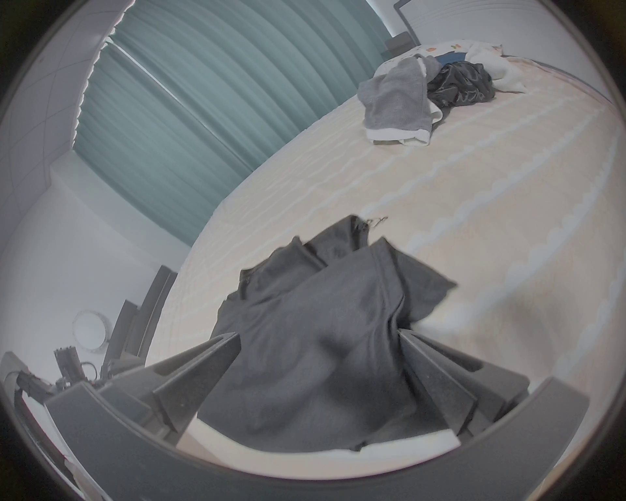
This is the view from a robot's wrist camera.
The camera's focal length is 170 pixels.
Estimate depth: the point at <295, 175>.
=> 47.2 centimetres
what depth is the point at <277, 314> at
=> 17.4 centimetres
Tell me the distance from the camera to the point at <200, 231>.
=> 208.2 centimetres
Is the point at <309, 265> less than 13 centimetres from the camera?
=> No
